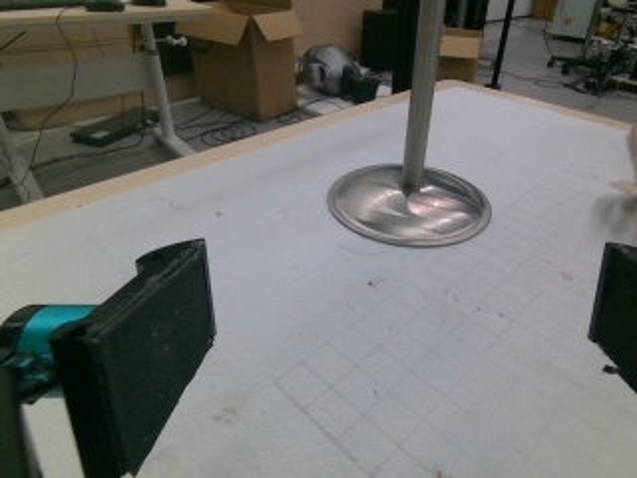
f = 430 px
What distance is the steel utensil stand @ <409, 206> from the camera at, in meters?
Approx. 0.38 metres
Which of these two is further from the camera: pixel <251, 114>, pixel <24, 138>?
Pixel <251, 114>
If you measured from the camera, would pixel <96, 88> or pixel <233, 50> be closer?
Pixel <96, 88>
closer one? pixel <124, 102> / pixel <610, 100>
Pixel <124, 102>
